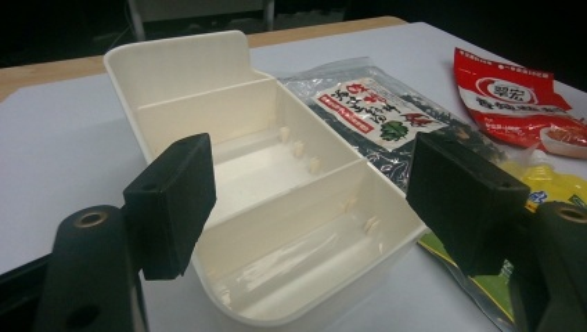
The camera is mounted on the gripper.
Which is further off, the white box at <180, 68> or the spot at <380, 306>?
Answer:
the white box at <180, 68>
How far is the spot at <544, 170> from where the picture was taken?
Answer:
11.6 in
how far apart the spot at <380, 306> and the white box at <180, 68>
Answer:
9.6 in
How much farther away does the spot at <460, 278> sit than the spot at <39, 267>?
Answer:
5.8 in
